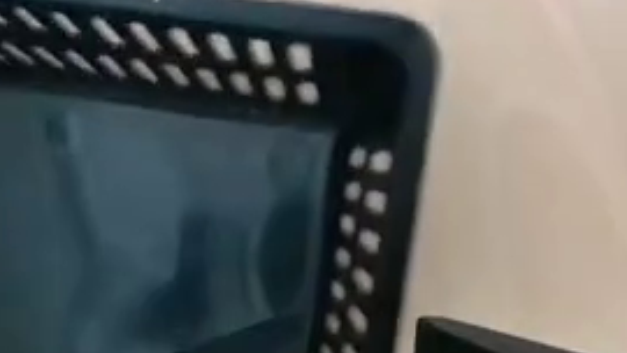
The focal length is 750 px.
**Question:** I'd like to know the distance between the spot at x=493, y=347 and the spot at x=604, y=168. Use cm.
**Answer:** My estimate is 8.7 cm.

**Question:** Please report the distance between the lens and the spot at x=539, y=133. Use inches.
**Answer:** It's about 6.4 in away.

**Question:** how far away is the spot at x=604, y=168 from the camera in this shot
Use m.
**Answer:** The camera is 0.162 m from the spot at x=604, y=168.

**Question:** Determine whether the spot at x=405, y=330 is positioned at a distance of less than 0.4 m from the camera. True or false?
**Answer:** True

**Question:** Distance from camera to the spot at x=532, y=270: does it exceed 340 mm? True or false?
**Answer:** False

